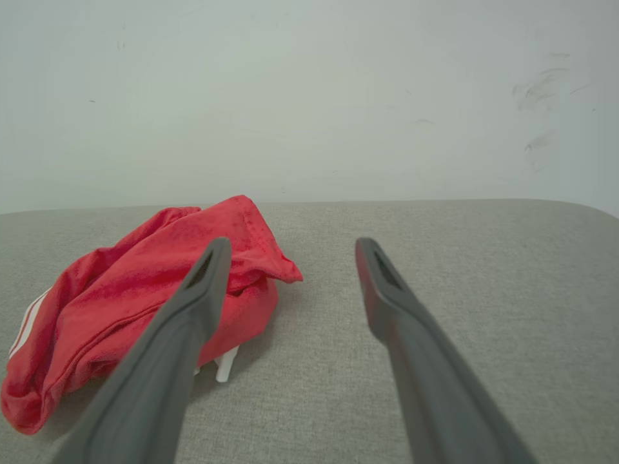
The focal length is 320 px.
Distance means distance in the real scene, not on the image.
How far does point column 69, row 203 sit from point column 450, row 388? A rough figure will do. 37 inches
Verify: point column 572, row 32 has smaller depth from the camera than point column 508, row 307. no
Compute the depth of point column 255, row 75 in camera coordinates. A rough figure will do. 22 inches
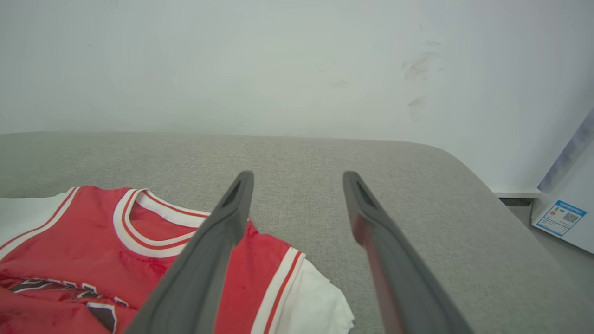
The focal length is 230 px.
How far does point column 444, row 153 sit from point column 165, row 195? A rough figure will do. 19 inches
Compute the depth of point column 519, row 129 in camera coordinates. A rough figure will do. 25 inches
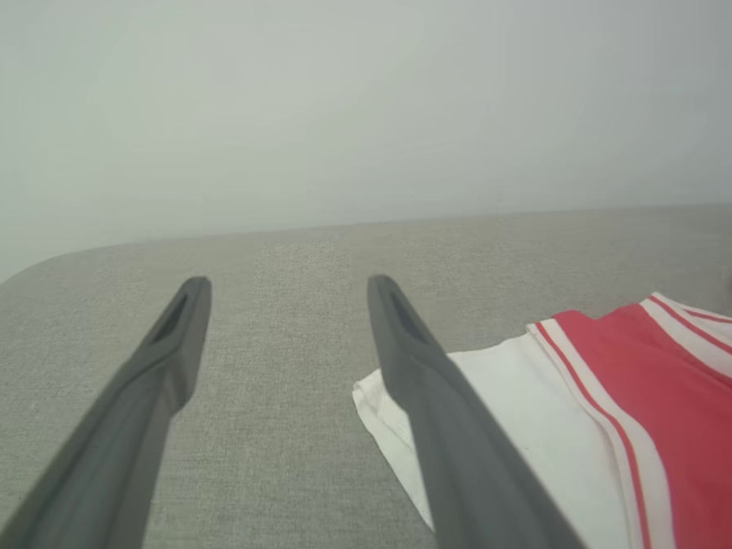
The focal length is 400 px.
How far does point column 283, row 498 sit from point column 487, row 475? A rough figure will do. 6 inches
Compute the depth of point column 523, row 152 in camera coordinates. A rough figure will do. 25 inches
